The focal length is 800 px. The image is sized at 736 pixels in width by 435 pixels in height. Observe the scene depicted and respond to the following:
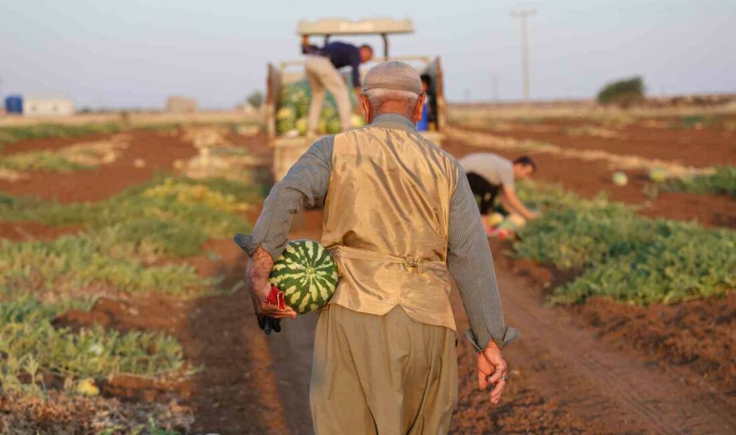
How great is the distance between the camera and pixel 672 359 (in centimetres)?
567

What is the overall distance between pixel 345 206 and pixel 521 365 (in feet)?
10.8

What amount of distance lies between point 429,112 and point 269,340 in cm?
537

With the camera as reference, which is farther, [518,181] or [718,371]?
[518,181]

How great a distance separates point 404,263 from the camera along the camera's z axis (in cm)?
290

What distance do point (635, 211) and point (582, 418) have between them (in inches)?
315

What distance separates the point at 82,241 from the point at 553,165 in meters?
14.2

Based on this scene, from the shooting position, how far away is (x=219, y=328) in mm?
6871

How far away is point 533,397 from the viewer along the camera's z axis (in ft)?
16.9

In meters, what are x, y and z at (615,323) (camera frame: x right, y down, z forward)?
(2.03, 0.87, 6.52)

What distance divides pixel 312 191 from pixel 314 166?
0.09 metres

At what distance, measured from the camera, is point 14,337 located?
5.41 metres

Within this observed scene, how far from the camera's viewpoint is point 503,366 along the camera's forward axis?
9.71ft

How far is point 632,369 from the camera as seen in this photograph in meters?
5.60

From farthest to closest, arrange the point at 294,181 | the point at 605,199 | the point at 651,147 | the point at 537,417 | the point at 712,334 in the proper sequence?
1. the point at 651,147
2. the point at 605,199
3. the point at 712,334
4. the point at 537,417
5. the point at 294,181

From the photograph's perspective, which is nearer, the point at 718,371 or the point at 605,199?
the point at 718,371

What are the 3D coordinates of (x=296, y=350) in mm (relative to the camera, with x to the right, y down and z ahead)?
(-565, 1043, 6262)

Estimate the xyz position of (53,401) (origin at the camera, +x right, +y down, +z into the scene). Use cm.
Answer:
(-178, 104, 450)

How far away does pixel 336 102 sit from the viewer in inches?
406

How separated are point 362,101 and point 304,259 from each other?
0.67 m

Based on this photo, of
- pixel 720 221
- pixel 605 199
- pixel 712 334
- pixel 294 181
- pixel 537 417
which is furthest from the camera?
pixel 605 199

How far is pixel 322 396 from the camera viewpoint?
9.45ft

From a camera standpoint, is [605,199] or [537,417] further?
[605,199]
